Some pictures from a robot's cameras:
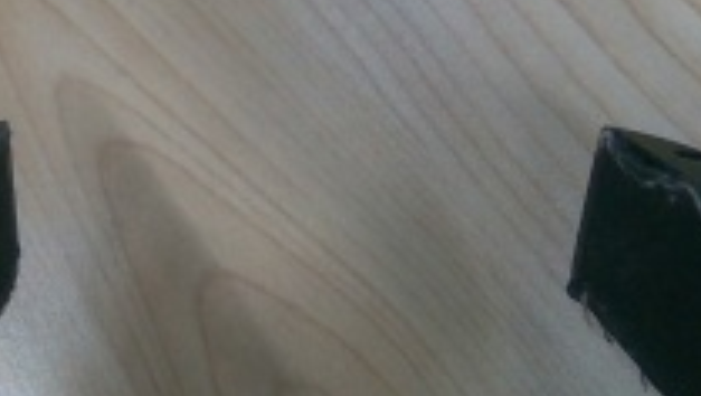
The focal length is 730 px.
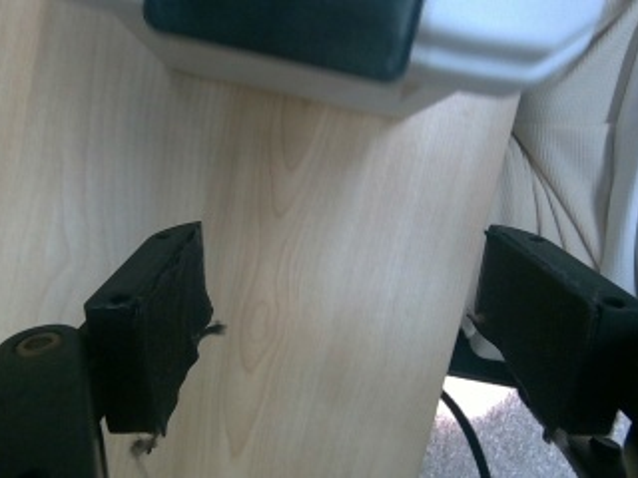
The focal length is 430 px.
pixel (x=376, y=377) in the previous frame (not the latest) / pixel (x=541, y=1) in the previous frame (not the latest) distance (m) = 0.074
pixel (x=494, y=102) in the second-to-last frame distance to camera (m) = 0.135
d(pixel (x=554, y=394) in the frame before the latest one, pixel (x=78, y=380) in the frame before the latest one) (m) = 0.077
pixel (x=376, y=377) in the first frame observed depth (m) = 0.124
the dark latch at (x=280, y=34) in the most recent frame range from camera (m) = 0.104
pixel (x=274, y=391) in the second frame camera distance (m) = 0.269
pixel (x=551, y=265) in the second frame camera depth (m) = 0.082
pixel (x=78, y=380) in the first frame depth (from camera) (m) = 0.118
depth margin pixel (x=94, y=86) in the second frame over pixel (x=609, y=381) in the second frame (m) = 0.172
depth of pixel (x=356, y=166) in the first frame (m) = 0.130
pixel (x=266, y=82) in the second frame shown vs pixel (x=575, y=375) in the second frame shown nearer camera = pixel (x=575, y=375) in the second frame shown
